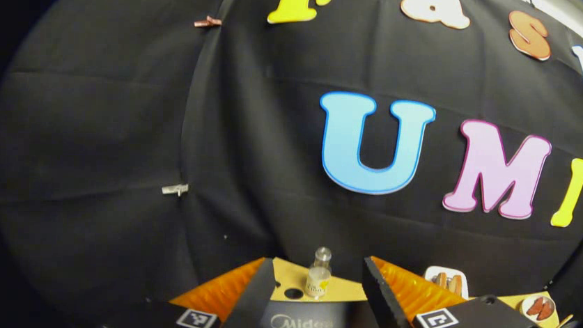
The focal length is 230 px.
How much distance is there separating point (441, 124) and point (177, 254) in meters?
1.095

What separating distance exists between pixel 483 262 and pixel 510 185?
12.29 inches

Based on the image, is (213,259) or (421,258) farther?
(213,259)

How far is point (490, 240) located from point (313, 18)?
3.384 feet

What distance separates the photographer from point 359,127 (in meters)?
0.603

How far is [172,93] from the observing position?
72.9cm

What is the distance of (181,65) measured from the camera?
2.386ft

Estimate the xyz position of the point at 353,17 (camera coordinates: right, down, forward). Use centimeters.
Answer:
(18.3, -54.8, 56.4)

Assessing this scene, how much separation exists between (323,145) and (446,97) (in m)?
0.401

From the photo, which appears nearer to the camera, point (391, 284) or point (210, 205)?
point (391, 284)

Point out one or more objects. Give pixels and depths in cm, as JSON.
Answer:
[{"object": "small bottle", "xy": [317, 274], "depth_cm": 51.6}]

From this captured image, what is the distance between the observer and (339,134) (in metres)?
0.628

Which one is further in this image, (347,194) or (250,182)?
(250,182)

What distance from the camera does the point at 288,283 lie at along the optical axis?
611 mm

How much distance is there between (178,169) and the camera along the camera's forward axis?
802 millimetres

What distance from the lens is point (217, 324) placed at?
0.214 ft

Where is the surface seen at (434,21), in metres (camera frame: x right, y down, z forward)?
(0.423, -0.515, 0.453)

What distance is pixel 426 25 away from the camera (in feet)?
1.534
